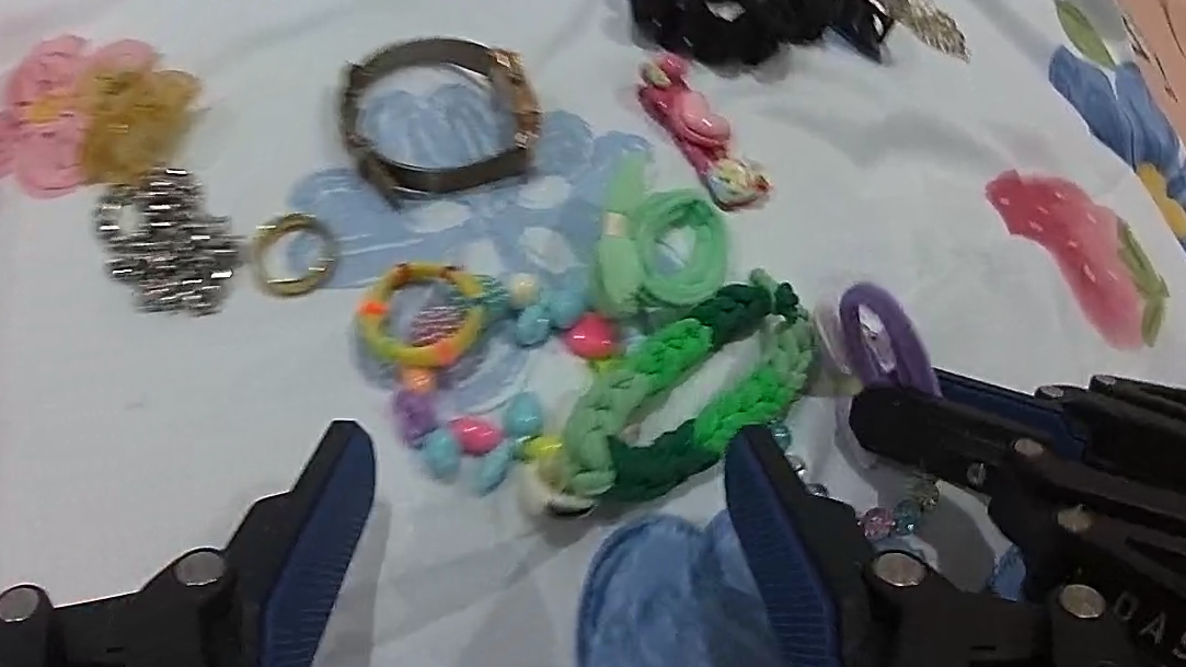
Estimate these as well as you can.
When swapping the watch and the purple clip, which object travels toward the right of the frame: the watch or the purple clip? the watch
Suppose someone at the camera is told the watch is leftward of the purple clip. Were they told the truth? yes
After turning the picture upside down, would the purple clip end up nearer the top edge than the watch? yes
